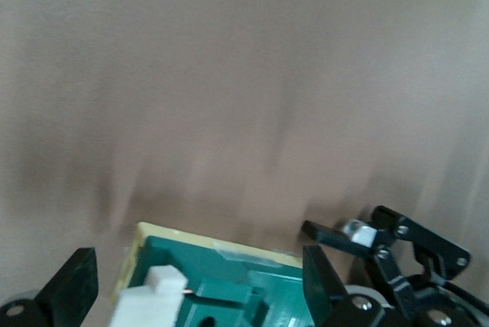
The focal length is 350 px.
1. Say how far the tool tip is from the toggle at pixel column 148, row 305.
3.5 centimetres
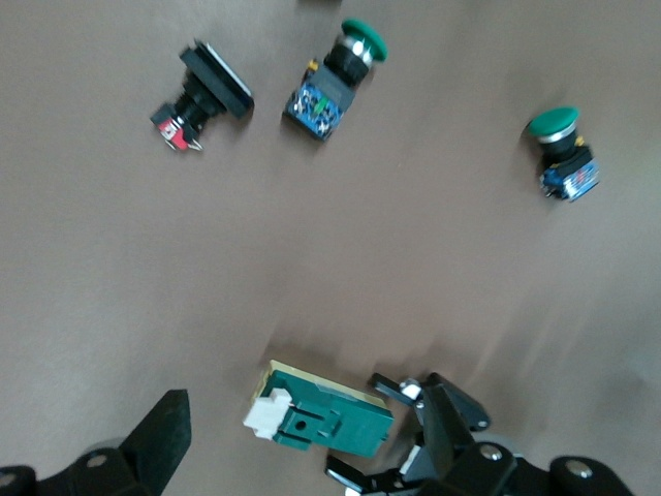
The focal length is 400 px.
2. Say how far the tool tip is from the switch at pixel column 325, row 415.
16.3 centimetres
